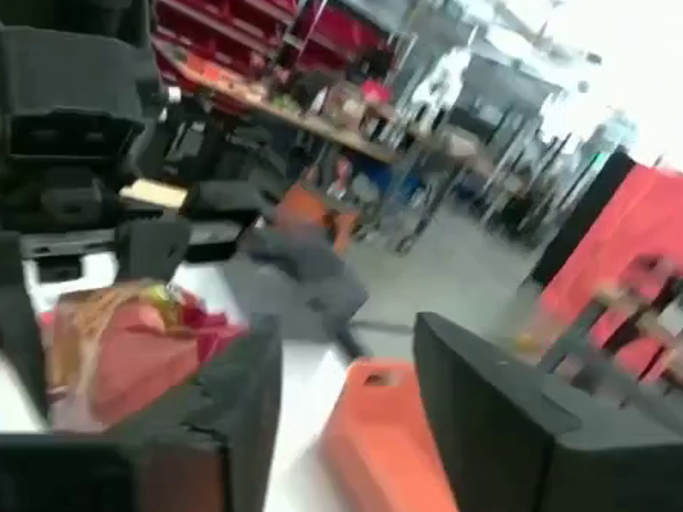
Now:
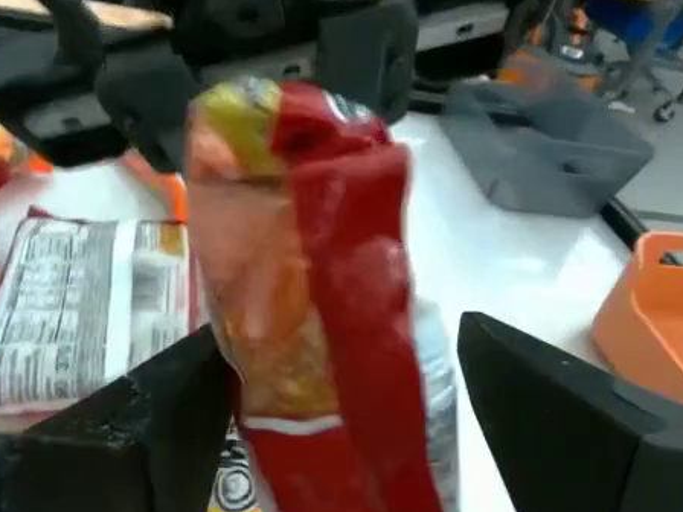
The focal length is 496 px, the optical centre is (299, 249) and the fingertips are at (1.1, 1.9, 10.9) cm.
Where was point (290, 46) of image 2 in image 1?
[92, 230]
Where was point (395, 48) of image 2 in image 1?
[175, 246]
